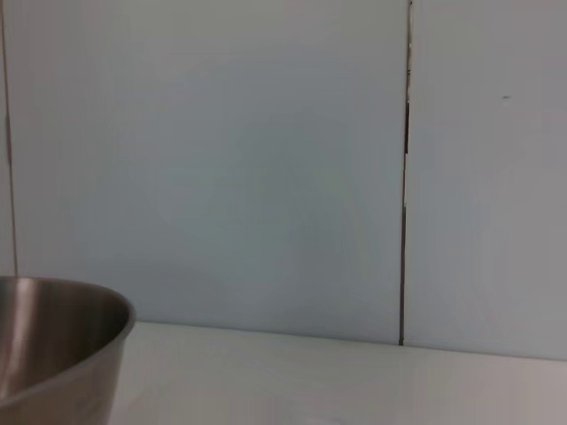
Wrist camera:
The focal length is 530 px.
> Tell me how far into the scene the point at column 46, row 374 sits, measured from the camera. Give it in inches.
11.7
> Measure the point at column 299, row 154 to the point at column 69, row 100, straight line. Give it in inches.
9.6
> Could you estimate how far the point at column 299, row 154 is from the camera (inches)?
19.1
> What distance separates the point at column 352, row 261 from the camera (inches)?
19.1
